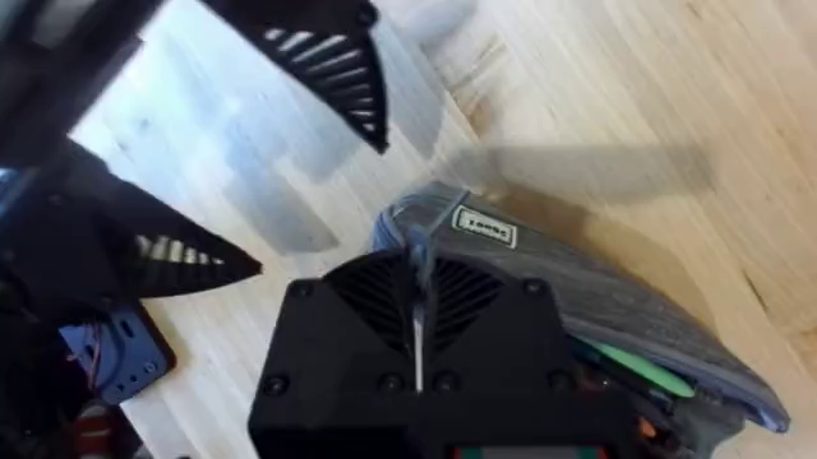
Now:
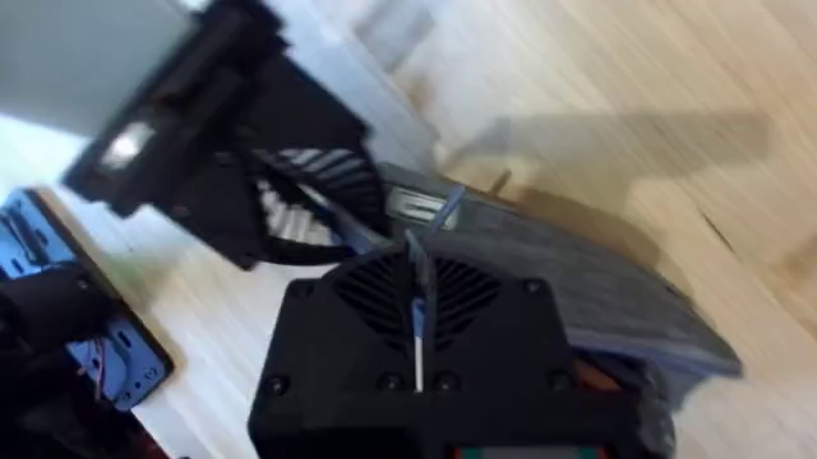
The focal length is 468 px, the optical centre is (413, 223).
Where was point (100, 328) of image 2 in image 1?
[102, 314]
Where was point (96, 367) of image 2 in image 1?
[90, 355]
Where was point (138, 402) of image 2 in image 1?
[130, 396]
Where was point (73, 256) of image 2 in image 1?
hidden
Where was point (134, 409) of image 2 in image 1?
[124, 404]
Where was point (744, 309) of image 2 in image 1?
[772, 367]
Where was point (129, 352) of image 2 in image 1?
[129, 342]
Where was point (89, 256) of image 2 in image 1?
hidden
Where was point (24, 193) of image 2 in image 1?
hidden
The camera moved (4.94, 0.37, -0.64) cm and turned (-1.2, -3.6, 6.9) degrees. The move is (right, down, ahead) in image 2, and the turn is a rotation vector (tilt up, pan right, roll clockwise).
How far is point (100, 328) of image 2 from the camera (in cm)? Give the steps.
In image 1: (102, 314)
Lens distortion: small
Corrected for the turn = (102, 314) rotated by (1.2, 3.6, -6.9) degrees = (156, 334)
Parallax in x = 156 - 100 = 56 px
Pixels from centre = 156 - 413 = -257 px
Depth = (focal length × move right - pixels from centre × move ahead) / parallax = (468 × 4.94 - (-257) × (-0.64)) / 56 = (2311.92 - 164.48) / 56 = 2147.44 / 56 = 38.3 cm
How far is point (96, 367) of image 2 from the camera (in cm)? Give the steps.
In image 1: (90, 355)
Lens distortion: small
Corrected for the turn = (90, 355) rotated by (1.2, 3.6, -6.9) degrees = (150, 374)
Parallax in x = 150 - 96 = 54 px
Pixels from centre = 150 - 413 = -263 px
Depth = (focal length × move right - pixels from centre × move ahead) / parallax = (468 × 4.94 - (-263) × (-0.64)) / 54 = (2311.92 - 168.32) / 54 = 2143.6 / 54 = 39.7 cm
